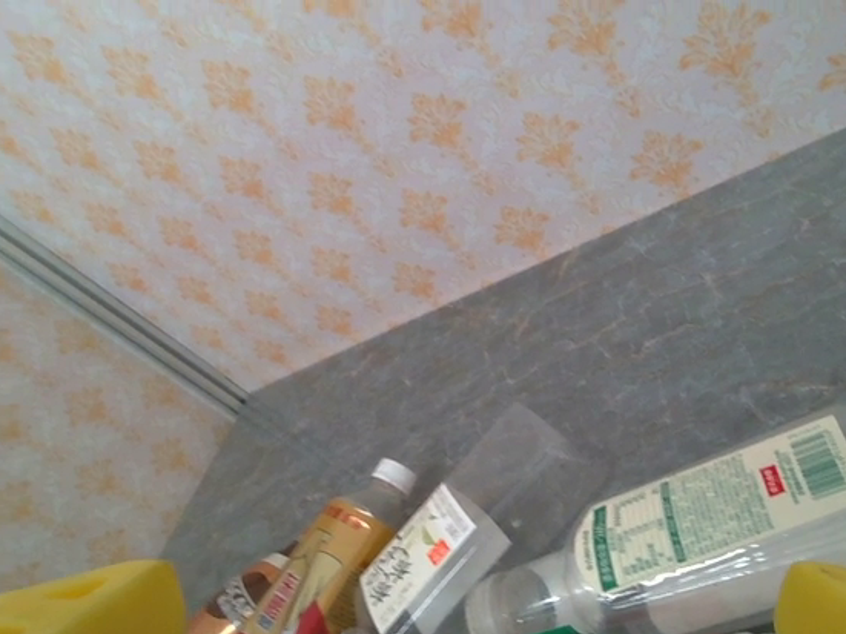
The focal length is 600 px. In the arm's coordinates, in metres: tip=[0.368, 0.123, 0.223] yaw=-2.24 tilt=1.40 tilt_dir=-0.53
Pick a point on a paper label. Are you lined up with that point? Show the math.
Paper label: pixel (439, 561)
Where the gripper would land if lowered vertically: below the image
Error right in the image ≈ -0.147 m
Error up in the image ≈ 0.141 m
Image right, in the arm's axes = (cos(yaw), sin(yaw)) = (cos(-2.24), sin(-2.24)) = (-0.620, -0.784)
Image up, in the arm's axes = (-sin(yaw), cos(yaw)) = (0.784, -0.620)
Move = error right × image right + error up × image up = -0.147 × (-0.620, -0.784) + 0.141 × (0.784, -0.620) = (0.202, 0.028) m
Target = tip + move = (0.368, 0.123) + (0.202, 0.028) = (0.570, 0.151) m
Distance to move = √(0.202² + 0.028²) = 0.204 m
Lined up (within 0.02 m)? 0.204 ≥ 0.02, so no
